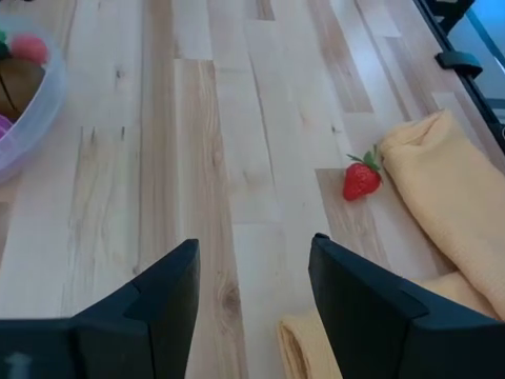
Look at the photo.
- L/R of the small red toy strawberry w.r.t. gripper: right
- the yellow cloth at <487, 227> distance (gripper tips): 29.9 centimeters
- axial distance tip to the small red toy strawberry: 19.2 centimeters
